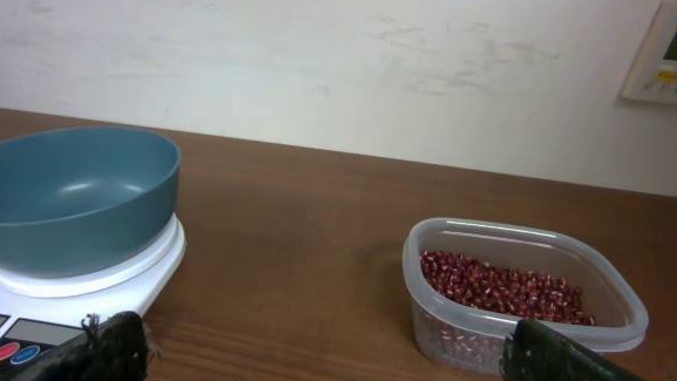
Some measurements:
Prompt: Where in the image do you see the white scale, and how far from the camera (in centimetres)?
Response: <99, 277>, 28.3cm

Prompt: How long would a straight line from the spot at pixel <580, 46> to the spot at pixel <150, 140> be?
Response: Approx. 55.0cm

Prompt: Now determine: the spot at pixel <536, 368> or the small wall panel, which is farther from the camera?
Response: The small wall panel

